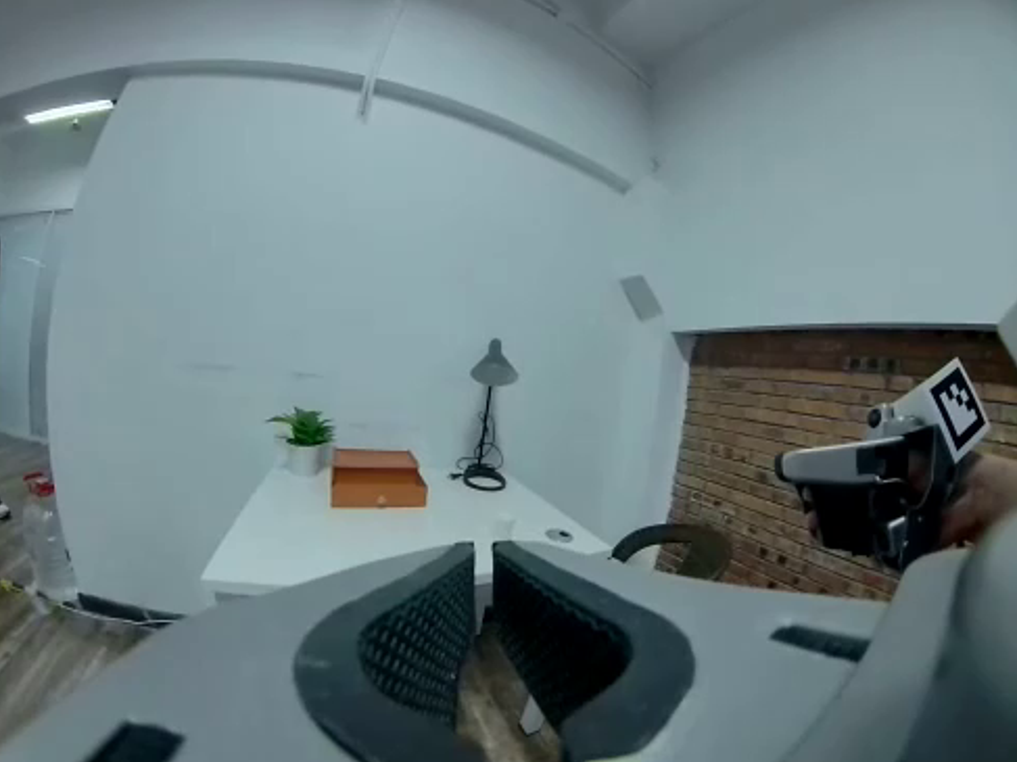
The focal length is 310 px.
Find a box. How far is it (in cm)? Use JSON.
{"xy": [387, 472], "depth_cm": 87.2}
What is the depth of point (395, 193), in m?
0.989
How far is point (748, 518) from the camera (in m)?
1.030
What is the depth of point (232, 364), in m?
0.847
